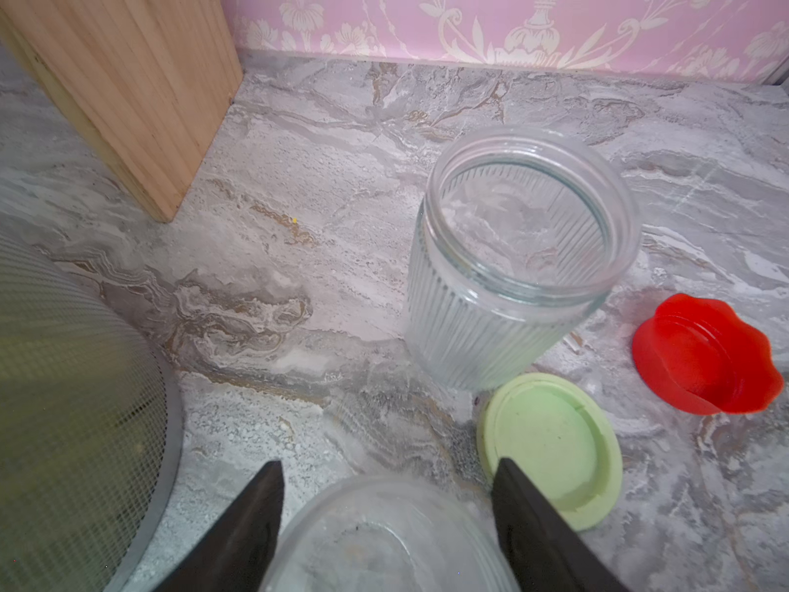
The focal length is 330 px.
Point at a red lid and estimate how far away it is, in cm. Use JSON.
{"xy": [700, 354], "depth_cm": 23.0}
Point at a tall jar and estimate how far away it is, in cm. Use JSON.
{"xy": [493, 260], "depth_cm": 11.4}
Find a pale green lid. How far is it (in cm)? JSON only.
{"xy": [543, 424], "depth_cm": 20.6}
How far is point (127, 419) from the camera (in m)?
0.160
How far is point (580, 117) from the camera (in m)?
0.355
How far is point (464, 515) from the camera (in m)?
0.187
